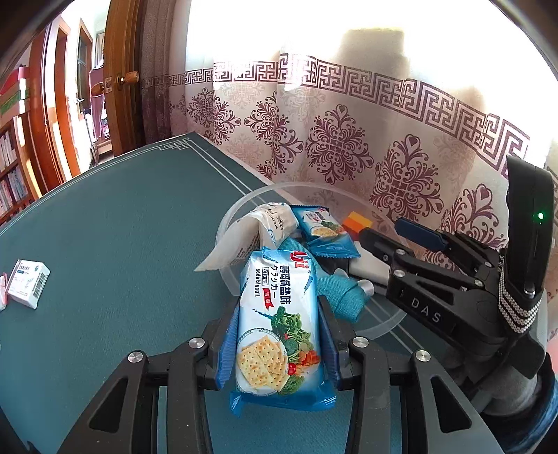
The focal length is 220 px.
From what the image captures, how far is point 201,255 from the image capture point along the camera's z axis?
9.16 inches

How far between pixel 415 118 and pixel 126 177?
484mm

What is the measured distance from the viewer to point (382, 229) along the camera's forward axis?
0.889 feet

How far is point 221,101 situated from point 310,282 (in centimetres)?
44.6

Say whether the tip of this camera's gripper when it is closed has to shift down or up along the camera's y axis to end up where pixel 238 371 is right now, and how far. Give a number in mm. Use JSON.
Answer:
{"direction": "down", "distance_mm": 23}

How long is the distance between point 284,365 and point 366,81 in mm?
347

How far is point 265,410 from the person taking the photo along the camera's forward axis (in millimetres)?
134

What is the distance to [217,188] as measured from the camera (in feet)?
1.066

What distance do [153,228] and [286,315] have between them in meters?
0.235

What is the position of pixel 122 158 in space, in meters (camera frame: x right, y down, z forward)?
(-0.387, -0.214, 0.389)

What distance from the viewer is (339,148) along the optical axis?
33.0cm

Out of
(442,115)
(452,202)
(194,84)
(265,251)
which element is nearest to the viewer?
(265,251)

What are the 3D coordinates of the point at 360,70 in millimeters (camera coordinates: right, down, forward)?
(117, -257, 221)

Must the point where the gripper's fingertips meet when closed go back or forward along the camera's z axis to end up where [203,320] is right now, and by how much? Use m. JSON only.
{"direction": "forward", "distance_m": 0.051}

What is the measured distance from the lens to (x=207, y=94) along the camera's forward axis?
54.6 centimetres

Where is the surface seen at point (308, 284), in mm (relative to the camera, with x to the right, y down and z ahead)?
(15, 21, 114)

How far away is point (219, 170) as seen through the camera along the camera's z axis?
0.366 metres

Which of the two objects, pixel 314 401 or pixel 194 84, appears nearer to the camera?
pixel 314 401

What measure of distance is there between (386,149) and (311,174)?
6.04 inches

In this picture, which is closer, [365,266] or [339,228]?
[365,266]

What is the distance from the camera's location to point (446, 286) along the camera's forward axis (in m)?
0.095

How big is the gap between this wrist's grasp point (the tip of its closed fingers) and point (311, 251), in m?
0.097

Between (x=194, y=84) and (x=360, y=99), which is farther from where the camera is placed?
(x=194, y=84)

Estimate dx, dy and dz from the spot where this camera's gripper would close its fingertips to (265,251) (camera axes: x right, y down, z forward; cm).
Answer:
(-0.9, -3.1, -0.4)

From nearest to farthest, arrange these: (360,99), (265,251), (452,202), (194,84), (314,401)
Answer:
(314,401), (265,251), (452,202), (360,99), (194,84)

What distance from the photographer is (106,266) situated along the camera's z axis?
0.199 meters

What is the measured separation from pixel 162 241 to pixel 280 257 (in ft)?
0.612
